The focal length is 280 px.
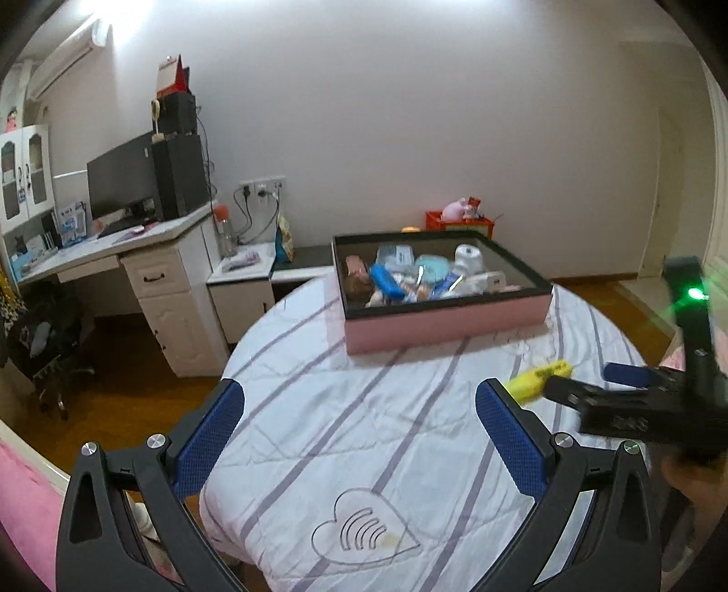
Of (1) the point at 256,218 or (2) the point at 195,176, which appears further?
(1) the point at 256,218

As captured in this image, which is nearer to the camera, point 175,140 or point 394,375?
point 394,375

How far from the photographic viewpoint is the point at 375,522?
5.73 inches

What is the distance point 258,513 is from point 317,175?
1381 mm

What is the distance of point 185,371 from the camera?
45.22 inches

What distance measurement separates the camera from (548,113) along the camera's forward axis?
45.79 inches

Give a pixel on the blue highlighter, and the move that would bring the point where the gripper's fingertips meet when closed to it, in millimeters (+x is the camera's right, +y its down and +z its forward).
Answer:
[386,280], offset (35, -57, 203)

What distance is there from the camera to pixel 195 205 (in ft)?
3.504

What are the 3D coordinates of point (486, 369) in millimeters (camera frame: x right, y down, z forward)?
(137, 74, 269)

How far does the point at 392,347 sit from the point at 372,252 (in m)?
0.222

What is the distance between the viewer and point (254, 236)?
1.385 meters

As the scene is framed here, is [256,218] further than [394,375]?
Yes

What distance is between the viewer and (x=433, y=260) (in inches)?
16.04

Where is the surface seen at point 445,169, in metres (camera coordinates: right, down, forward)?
(0.474, -0.696, 1.338)

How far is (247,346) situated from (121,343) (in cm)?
178.1

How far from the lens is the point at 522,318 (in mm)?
318

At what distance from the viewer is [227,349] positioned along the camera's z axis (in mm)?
1274

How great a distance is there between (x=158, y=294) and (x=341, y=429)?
1.066 meters
